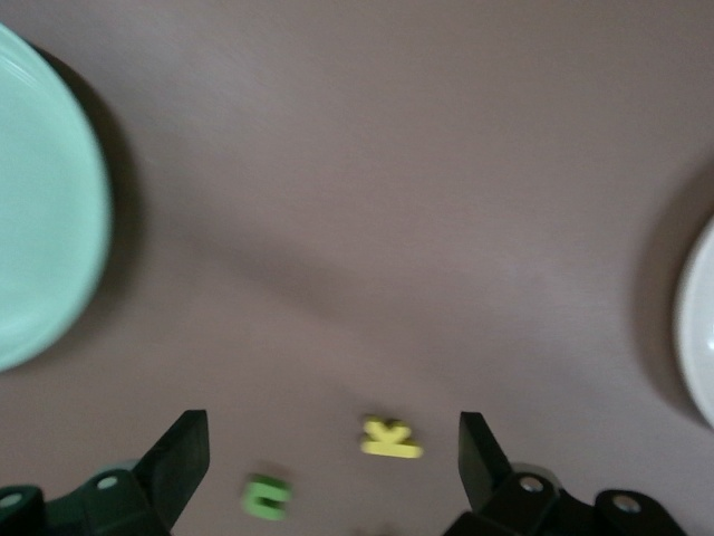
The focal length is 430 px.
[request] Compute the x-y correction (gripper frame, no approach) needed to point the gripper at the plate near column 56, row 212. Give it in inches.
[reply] It's 6.4 inches left and 3.5 inches up.
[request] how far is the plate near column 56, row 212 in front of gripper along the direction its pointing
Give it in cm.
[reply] Around 8.7 centimetres forward.
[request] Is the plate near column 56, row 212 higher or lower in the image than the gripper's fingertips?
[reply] In the image, the plate near column 56, row 212 appears higher than the gripper's fingertips.
